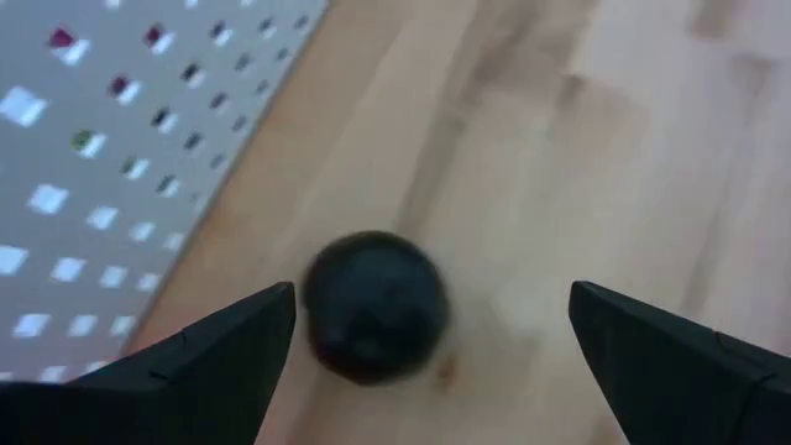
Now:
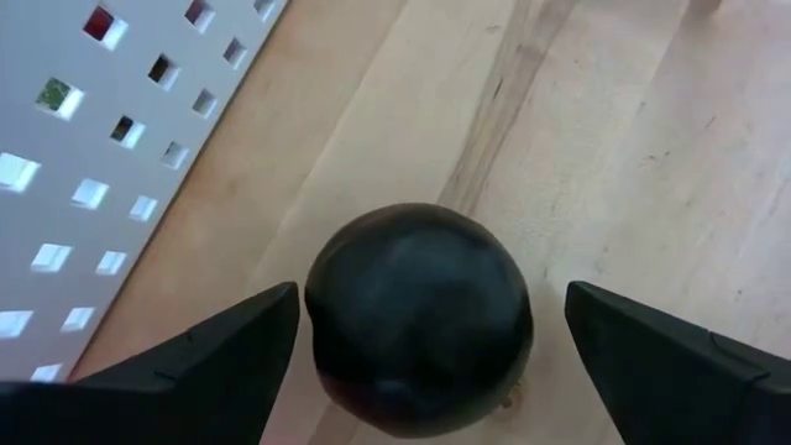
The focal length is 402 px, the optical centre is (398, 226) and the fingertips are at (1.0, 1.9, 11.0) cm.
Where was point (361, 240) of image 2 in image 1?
[331, 259]
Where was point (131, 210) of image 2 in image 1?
[164, 243]
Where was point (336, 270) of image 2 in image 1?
[314, 280]
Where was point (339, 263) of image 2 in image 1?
[316, 276]
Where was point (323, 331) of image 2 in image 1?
[312, 318]
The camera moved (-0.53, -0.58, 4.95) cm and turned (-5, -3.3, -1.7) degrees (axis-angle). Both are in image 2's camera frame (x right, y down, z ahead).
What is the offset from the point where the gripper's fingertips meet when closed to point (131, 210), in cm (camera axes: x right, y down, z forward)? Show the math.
Same point in image 1: (164, 243)
Lens distortion: small
Without the rotation = (164, 243) rotated by (5, 3.3, 1.7) degrees = (194, 202)
Parallax in x = 194 − 131 = 63 px
Pixels from centre = 194 − 398 = -204 px
Depth = (focal length × move right − pixels from centre × move ahead) / parallax = (402 × (-0.53) − (-204) × 4.95) / 63 = (-213.06 − (-1009.8)) / 63 = 796.74 / 63 = 12.6 cm
Right of the camera ≈ -8.5 cm
Down from the camera ≈ -0.5 cm
From the fingertips = (right, down, depth) − fingertips = (-8.5, -0.5, 12.6) − (1.0, 1.9, 11.0) = (-9.5, -2.4, 1.6) cm
Between the fingers? no
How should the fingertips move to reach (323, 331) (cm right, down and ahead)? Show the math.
Same point in image 1: (312, 318)
Lens distortion: small
Without the rotation = (312, 318) rotated by (5, 3.3, 1.7) degrees = (335, 279)
Parallax in y = 279 − 331 = -52 px
Pixels from centre = 279 − 226 = 53 px
Depth = (focal length × move down − pixels from centre × move ahead) / parallax = (402 × (-0.58) − 53 × 4.95) / (-52) = (-233.16 − 262.35) / (-52) = -495.51 / (-52) = 9.5 cm
Right of the camera = (x − centre x) × depth / focal length = (323 − 398) × 9.5 / 402 = -1.8 cm
Down from the camera = (y − centre y) × depth / focal length = (331 − 226) × 9.5 / 402 = 2.5 cm
From the fingertips = (right, down, depth) − fingertips = (-1.8, 2.5, 9.5) − (1.0, 1.9, 11.0) = (-2.8, 0.6, -1.5) cm
Between the fingers? maybe
